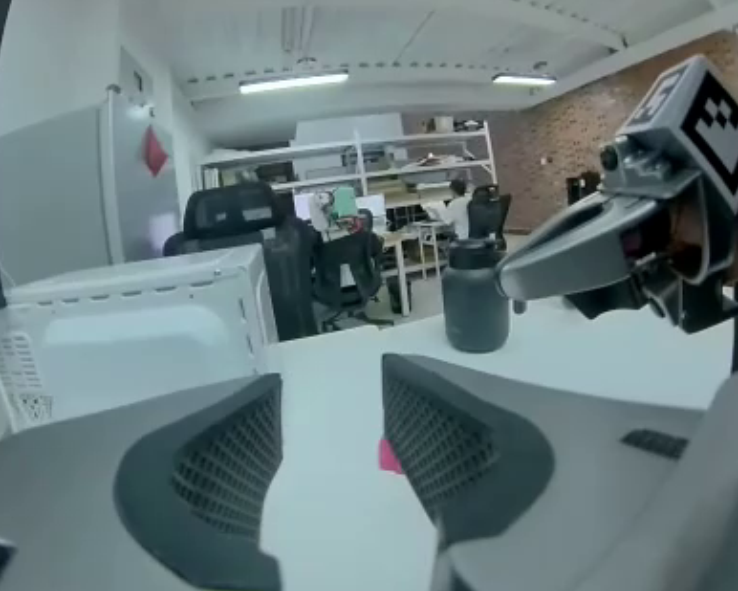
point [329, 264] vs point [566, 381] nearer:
point [566, 381]
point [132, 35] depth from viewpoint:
85.8 cm
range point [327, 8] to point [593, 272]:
288.6 cm
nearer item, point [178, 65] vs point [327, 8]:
point [327, 8]
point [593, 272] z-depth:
13.7 cm
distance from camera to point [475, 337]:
58.1 cm
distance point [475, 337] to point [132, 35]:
217.9 cm
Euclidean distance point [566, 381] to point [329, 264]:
168.3 cm
